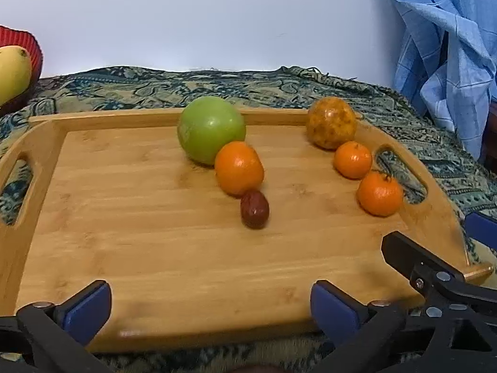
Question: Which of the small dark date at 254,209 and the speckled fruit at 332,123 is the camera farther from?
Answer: the speckled fruit

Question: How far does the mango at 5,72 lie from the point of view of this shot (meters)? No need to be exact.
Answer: 0.38 meters

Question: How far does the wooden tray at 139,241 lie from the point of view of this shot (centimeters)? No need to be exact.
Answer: 24 centimeters

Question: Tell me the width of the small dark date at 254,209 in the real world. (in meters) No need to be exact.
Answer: 0.02 meters

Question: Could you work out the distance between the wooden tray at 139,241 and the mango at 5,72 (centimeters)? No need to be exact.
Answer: 32 centimeters

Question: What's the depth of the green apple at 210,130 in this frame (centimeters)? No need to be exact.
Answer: 29 centimeters

